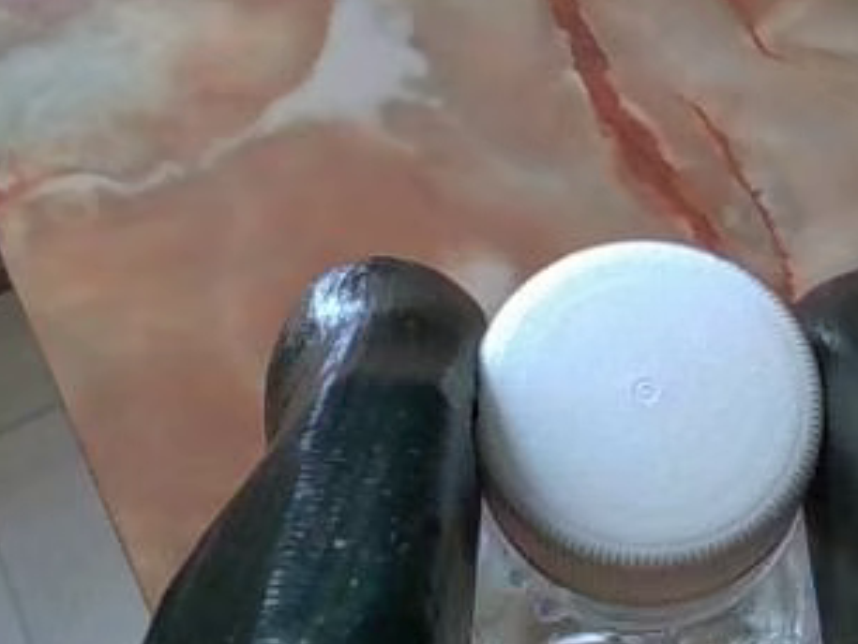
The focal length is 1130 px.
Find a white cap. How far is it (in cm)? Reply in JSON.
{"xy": [651, 392], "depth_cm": 9.0}
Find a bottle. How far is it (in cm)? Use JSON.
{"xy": [645, 611], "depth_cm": 9.1}
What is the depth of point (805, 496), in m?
0.093
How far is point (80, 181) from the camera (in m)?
0.247
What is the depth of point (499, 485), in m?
0.088
